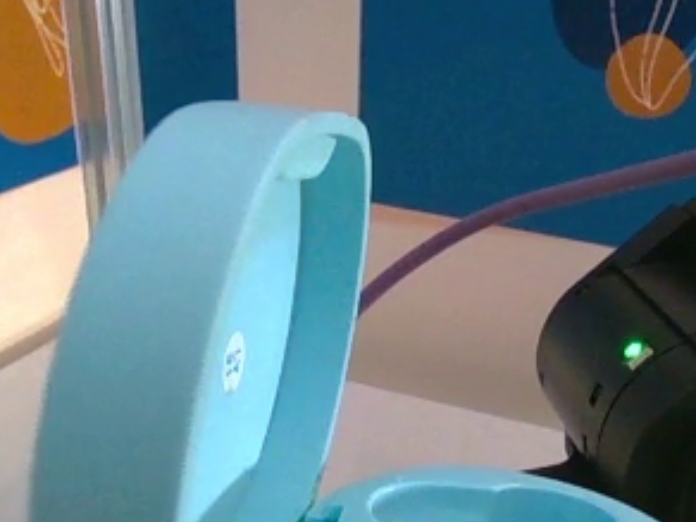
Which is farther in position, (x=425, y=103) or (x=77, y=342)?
(x=425, y=103)

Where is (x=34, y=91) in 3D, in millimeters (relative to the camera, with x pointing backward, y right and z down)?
(-814, -249, -136)

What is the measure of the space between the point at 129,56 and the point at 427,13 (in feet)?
0.903

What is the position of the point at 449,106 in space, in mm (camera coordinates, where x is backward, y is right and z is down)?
(-736, 80, -121)

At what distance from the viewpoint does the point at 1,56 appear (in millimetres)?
775

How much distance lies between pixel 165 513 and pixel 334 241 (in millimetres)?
44

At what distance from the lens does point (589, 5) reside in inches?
26.04

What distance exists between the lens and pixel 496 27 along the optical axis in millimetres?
698

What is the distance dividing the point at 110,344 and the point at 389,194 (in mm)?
733

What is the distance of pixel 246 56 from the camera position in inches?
31.64

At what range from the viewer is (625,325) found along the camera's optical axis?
0.227 meters

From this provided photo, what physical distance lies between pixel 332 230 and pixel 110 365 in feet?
0.135

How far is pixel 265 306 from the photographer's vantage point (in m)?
0.089

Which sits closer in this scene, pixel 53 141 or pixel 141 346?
pixel 141 346

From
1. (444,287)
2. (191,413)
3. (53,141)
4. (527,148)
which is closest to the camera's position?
(191,413)

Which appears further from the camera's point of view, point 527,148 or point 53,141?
point 53,141

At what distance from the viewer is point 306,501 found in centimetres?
9.2

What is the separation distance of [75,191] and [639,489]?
2.447 ft

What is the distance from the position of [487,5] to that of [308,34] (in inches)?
6.03

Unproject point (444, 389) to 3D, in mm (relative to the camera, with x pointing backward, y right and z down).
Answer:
(-826, 86, 114)

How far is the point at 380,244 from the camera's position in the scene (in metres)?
0.805

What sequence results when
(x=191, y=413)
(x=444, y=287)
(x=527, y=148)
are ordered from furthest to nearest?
(x=444, y=287) → (x=527, y=148) → (x=191, y=413)

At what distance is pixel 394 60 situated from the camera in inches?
29.32
